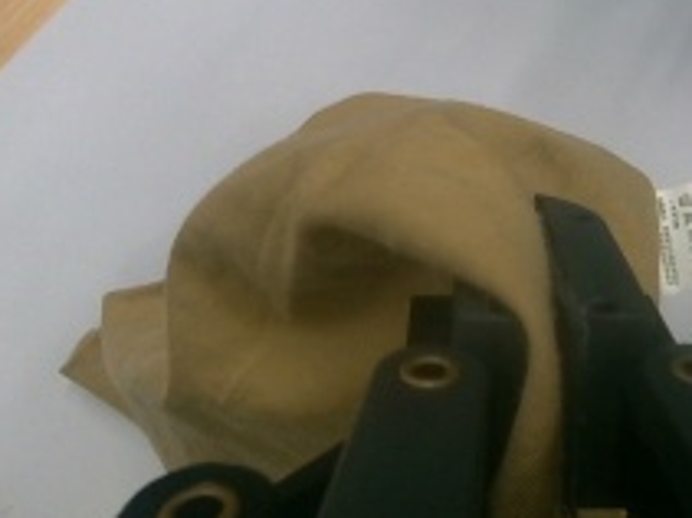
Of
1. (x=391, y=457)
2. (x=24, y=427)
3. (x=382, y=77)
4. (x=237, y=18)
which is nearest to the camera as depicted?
(x=391, y=457)

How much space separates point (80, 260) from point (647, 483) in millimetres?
335

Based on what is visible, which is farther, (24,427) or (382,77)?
(382,77)

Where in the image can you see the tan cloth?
[359,250]

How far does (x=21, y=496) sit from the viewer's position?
0.329 m

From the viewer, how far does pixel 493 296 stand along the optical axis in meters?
0.089

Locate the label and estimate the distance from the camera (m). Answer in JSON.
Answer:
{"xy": [690, 231], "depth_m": 0.316}

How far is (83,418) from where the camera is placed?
33.7 centimetres

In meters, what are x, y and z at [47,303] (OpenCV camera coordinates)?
(-0.139, 0.020, 0.361)

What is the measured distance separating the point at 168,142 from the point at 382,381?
33.1 cm

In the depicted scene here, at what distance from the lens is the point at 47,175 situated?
1.269ft

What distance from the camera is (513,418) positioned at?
8.3cm

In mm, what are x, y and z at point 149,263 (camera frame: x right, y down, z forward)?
(-92, 2, 359)

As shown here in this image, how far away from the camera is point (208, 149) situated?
0.377 metres

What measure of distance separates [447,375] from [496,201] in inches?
1.39

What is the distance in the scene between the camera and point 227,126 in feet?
1.247

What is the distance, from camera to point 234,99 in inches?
15.17

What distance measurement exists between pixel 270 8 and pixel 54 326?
0.661ft

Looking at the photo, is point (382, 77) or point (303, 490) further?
point (382, 77)
